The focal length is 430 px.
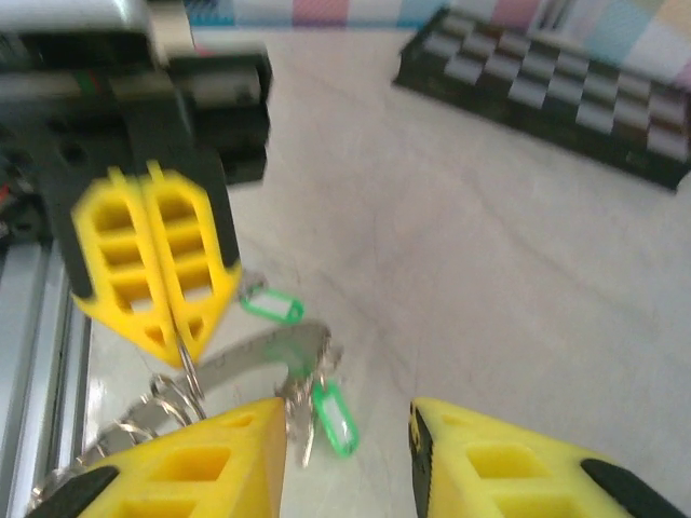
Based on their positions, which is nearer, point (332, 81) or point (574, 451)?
point (574, 451)

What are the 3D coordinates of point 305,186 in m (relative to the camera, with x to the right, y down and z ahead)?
(-0.034, -0.071, 0.405)

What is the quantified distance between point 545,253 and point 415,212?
0.415ft

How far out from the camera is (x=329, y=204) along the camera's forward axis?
395mm

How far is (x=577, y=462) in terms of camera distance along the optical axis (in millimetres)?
63

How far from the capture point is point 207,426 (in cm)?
7.6

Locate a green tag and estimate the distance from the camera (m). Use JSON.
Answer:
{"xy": [337, 419], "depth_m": 0.266}

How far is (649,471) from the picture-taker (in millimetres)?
282

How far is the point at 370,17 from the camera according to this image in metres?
0.677

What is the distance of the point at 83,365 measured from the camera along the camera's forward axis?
27.7cm

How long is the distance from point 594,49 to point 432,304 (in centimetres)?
61.4

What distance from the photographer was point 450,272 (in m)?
0.364

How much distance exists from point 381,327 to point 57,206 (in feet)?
0.785

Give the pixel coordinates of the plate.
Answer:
(260,350)

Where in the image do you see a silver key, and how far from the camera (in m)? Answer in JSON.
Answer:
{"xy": [305, 426], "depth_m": 0.270}

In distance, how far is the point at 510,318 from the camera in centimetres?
34.3

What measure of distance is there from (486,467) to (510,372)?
0.876 ft

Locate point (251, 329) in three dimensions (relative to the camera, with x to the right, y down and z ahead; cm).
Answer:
(-6.5, 5.0, 30.8)

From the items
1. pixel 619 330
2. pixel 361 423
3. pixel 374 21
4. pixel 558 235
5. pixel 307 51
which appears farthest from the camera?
pixel 374 21

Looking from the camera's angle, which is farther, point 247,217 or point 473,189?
point 473,189
